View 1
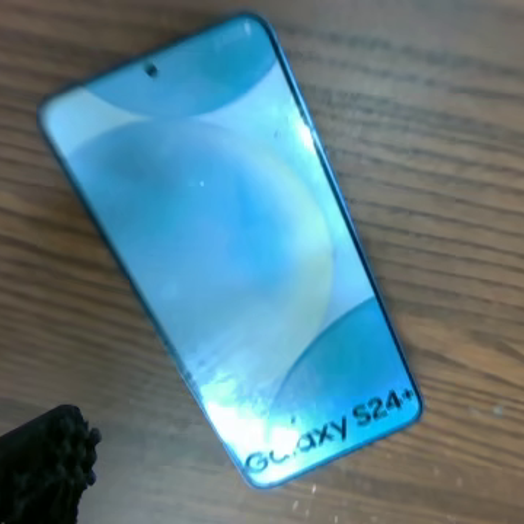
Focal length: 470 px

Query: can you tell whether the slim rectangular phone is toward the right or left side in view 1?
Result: left
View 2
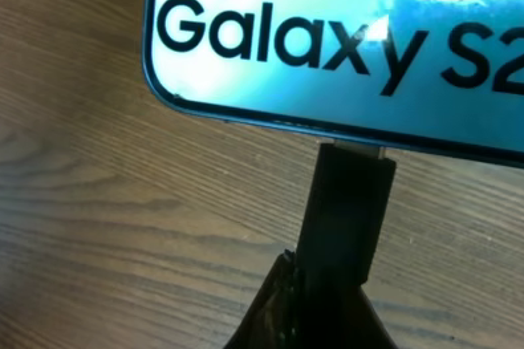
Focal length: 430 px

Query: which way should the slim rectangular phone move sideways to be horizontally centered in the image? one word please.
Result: left
